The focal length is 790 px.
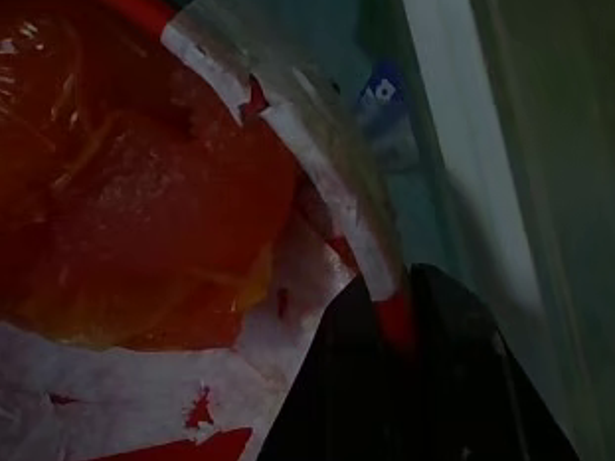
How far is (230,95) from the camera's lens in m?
0.076

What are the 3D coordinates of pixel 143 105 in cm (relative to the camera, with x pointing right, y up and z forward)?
(-2.5, 1.9, 12.1)

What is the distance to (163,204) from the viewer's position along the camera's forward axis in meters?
0.128

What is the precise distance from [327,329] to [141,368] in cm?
8.1

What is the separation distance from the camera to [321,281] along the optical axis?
0.432 ft

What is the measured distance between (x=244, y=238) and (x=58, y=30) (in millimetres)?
42

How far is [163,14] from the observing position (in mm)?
73

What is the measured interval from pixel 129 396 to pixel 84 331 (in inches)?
1.02

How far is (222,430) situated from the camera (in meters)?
0.156

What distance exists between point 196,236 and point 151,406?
0.151 ft

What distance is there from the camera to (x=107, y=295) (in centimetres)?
13.7

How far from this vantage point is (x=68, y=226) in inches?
5.24

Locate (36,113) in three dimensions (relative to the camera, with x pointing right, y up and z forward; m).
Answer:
(-0.041, 0.018, 0.122)

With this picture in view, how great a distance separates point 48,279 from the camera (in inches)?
5.38

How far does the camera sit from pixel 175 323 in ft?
0.460

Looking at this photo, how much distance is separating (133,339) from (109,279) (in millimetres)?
12

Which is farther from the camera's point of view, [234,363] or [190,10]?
[234,363]

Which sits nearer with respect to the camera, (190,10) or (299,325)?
(190,10)

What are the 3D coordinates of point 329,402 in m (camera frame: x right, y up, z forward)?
(0.002, -0.017, 0.078)

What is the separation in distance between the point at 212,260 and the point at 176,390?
3.8 centimetres
